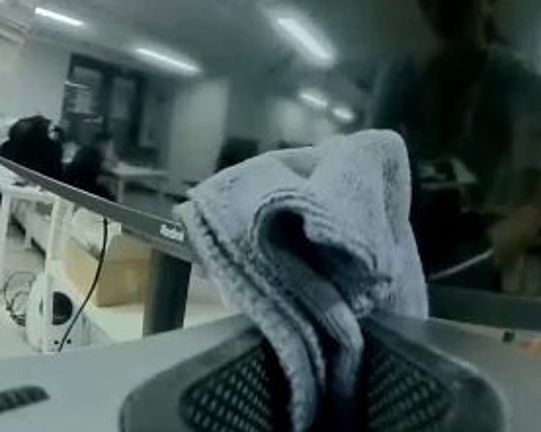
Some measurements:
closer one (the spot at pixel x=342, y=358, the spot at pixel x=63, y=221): spot at pixel x=342, y=358
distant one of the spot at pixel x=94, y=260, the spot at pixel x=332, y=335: spot at pixel x=94, y=260
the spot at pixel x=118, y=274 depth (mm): 910
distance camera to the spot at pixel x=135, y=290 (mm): 950
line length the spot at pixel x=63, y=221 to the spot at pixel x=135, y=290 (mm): 495
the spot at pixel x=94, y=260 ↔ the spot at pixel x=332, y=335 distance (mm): 950
